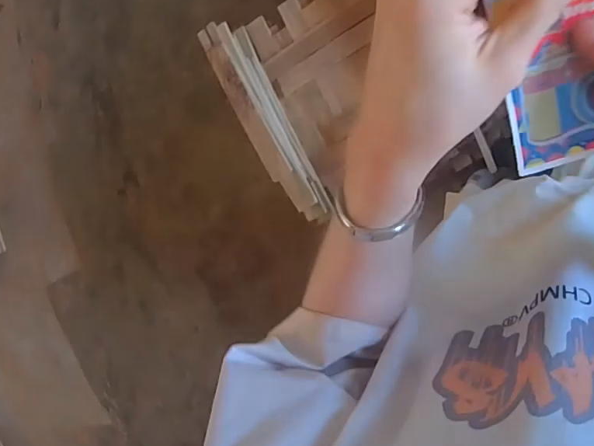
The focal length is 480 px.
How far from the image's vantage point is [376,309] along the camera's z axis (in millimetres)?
345

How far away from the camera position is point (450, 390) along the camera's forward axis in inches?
10.00

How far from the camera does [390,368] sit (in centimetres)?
30.7

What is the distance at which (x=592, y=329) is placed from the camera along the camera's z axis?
0.245 m

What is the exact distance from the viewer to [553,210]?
38.1 centimetres

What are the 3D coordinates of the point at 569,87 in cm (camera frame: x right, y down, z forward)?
(13.6, -6.8, 20.6)

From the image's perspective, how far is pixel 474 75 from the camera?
0.603 feet

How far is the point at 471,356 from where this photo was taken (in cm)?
27.9

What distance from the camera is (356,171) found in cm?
24.7

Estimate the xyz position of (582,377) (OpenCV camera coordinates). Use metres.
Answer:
(0.145, 0.088, 0.212)

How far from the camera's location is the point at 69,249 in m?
2.099

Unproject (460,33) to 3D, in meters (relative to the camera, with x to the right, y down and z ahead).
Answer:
(0.064, -0.077, 0.175)
